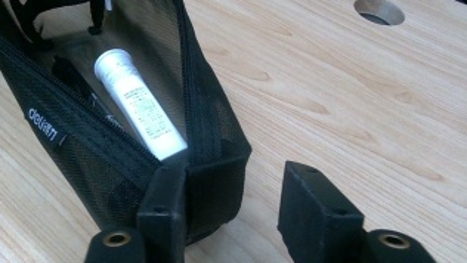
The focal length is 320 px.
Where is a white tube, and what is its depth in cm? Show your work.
Location: (117, 74)
Edge pixels: (125, 114), (153, 94)
Size in the image = √((153 - 125)² + (114 - 94)²) = 34 px
True size ≈ 2.0 cm
Distance from the camera = focal length × true size / size in the image = 320 × 2.0 / 34 = 18.8 cm
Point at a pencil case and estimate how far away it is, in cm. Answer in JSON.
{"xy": [43, 30], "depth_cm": 24.7}
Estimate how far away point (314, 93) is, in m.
0.239
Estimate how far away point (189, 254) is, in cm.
16.4
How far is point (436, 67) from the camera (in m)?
0.271
